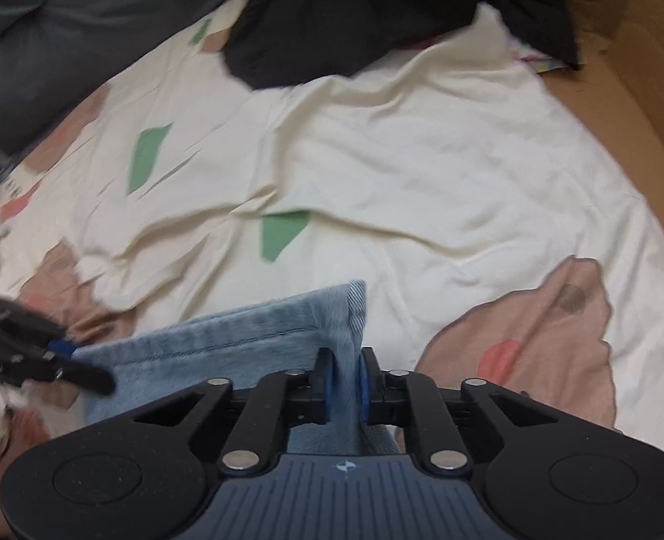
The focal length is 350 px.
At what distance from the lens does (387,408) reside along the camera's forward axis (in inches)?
3.59

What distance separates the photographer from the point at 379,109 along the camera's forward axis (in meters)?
0.287

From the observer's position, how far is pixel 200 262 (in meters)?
0.285

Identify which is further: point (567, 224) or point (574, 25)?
point (574, 25)

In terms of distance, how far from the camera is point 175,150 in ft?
1.017

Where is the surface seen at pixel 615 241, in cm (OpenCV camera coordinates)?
(22.8, -2.4, 21.8)

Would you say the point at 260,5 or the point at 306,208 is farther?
the point at 260,5

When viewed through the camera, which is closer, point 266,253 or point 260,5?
point 266,253

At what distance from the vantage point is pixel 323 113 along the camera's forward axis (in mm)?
292

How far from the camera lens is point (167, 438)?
0.197 ft

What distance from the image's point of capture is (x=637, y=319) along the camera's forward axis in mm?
200

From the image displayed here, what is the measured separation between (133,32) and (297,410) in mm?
551

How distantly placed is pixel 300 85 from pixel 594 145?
28.5 cm

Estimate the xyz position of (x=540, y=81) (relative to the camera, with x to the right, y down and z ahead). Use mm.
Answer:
(203, -188, 269)

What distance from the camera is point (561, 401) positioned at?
20.0 cm

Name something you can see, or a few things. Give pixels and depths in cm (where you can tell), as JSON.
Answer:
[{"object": "denim", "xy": [237, 345]}, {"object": "cream bedsheet", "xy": [447, 165], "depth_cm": 26.7}]

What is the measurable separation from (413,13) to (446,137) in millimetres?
117

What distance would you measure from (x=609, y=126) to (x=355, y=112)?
280mm
